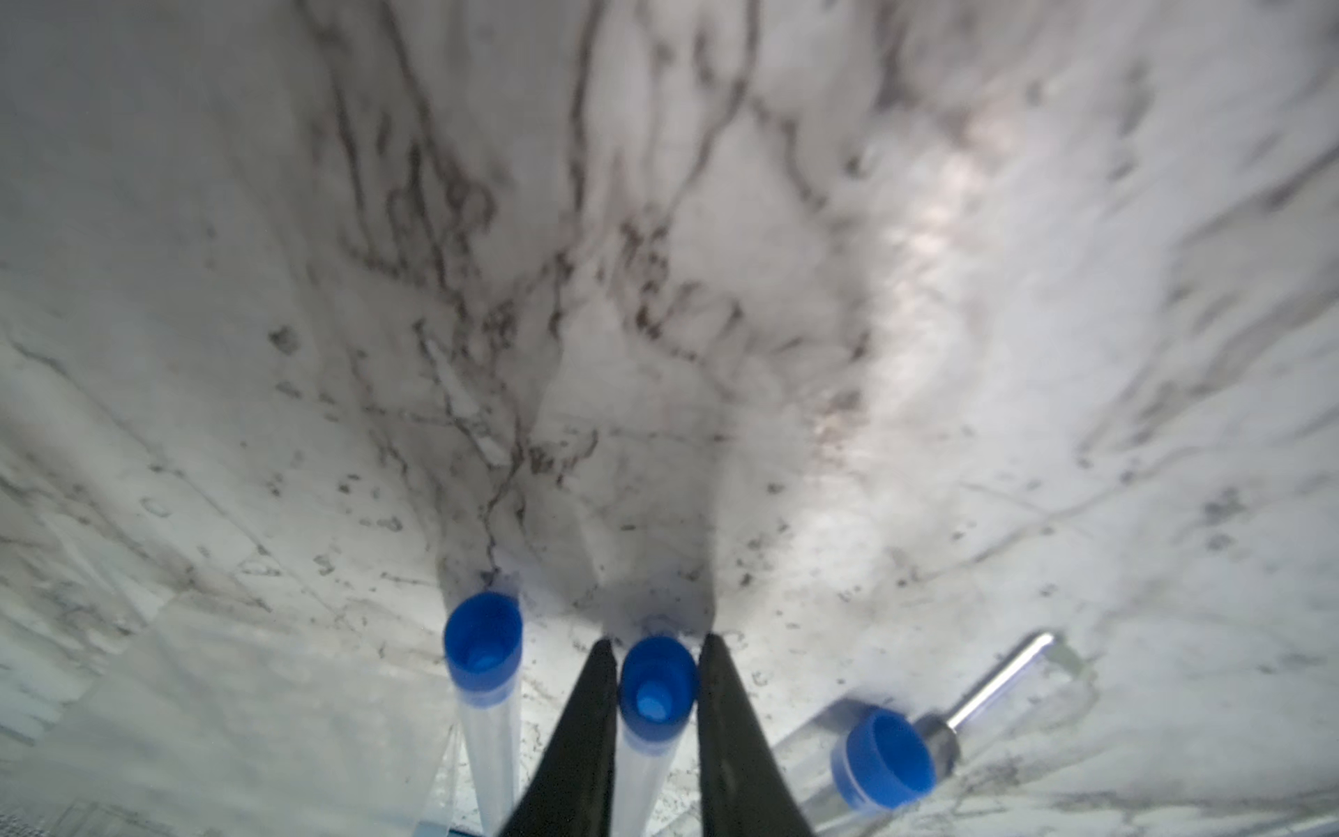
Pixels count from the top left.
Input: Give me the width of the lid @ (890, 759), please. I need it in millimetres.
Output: 17 mm.
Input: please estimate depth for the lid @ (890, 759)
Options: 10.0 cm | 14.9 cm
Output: 10.0 cm
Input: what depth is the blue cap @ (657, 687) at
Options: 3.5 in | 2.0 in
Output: 3.5 in
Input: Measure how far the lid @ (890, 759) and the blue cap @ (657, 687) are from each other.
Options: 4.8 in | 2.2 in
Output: 2.2 in
